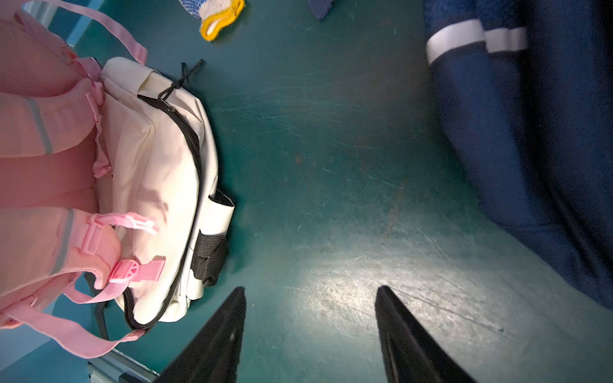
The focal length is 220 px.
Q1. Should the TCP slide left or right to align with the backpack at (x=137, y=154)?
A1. It's left for the backpack at (x=137, y=154).

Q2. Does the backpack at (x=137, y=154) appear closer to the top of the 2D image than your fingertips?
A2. Yes.

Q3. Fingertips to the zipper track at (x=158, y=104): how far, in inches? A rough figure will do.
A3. The zipper track at (x=158, y=104) is 11 inches away.

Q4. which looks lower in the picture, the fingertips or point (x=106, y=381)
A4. In the picture, point (x=106, y=381) appears lower than the fingertips.

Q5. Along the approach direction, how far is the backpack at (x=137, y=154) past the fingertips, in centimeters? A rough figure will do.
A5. Looks like 19 centimeters.

